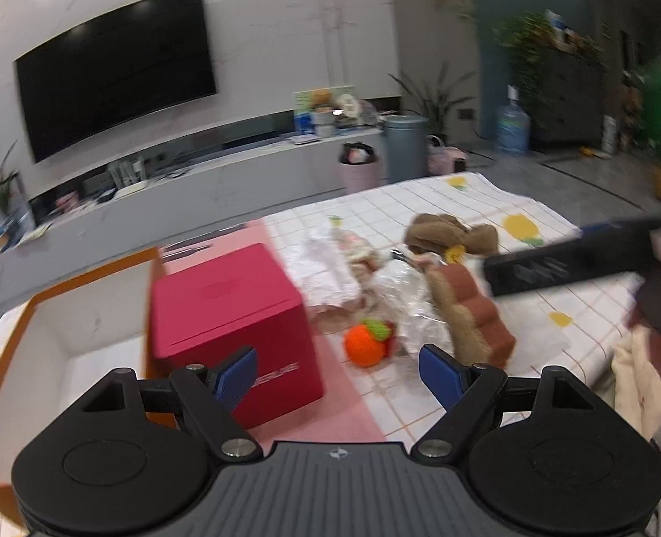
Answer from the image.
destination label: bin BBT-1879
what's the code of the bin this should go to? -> BBT-1879
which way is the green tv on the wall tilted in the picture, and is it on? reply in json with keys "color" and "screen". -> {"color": "black, not green", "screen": "dark, looks off"}
Pixel (226, 102) vs the orange knit ball near (366, 346), which is nearer the lens? -> The orange knit ball near (366, 346).
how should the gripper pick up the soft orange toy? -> grip it gently around the sides
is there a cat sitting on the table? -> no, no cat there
So how far away from us is the red box near (233, 326) in this picture? -> Roughly 0.23 m.
